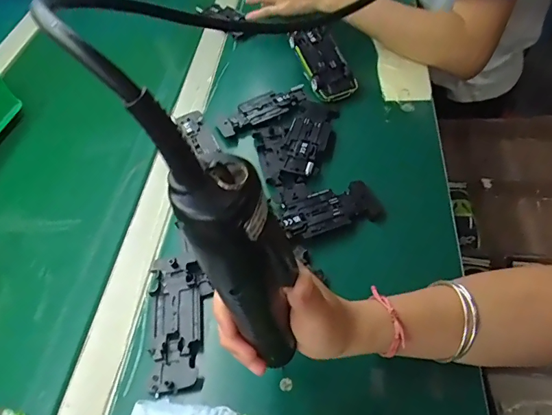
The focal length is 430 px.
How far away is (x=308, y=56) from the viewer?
0.575 metres

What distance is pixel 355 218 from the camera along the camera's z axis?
44.5cm

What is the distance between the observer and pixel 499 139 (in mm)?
804

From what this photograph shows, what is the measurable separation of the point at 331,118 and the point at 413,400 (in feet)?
1.085

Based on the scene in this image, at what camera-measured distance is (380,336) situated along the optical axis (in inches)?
12.00

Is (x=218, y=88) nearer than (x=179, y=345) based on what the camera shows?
No

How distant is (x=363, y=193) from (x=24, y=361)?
0.360 meters

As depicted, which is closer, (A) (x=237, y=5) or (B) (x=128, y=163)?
(B) (x=128, y=163)

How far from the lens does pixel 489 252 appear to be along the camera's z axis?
2.073 ft

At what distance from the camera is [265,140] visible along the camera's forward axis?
0.529 metres

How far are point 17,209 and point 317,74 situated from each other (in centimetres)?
39.9

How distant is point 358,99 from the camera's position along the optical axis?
0.563m

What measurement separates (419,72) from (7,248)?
0.544 meters

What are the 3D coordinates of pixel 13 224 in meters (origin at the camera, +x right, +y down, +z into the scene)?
(-0.298, 0.019, 0.492)

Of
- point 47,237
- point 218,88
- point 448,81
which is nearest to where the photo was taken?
point 47,237

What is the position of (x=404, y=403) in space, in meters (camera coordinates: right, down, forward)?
(0.101, 0.155, 0.343)

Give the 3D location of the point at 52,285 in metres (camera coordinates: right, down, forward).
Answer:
(-0.225, 0.078, 0.437)

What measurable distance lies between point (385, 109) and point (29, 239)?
447mm

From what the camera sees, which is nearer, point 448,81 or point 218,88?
point 218,88

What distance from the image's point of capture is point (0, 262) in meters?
0.461

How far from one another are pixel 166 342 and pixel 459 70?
71.9cm

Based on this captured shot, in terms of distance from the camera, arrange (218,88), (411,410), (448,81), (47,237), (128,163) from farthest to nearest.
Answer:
(448,81)
(218,88)
(128,163)
(47,237)
(411,410)

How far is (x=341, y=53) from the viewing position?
1.904 feet
